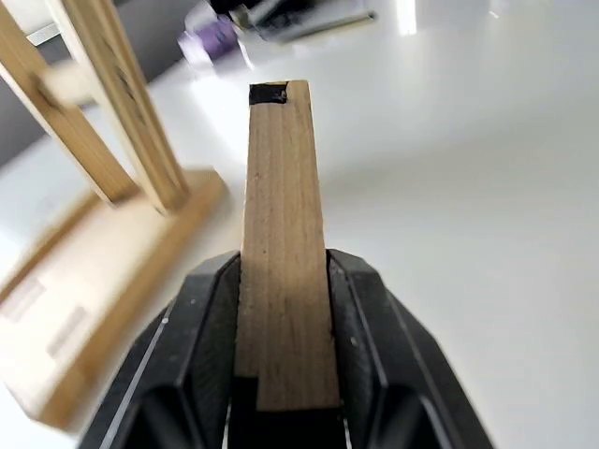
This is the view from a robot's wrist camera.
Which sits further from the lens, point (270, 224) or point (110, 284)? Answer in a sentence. Point (110, 284) is deeper.
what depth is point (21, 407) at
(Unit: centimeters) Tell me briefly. 17.6 cm.
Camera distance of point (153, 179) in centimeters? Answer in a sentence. I'd say 22.9 cm.
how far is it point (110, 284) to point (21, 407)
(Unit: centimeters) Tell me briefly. Somewhere around 9.1 cm.
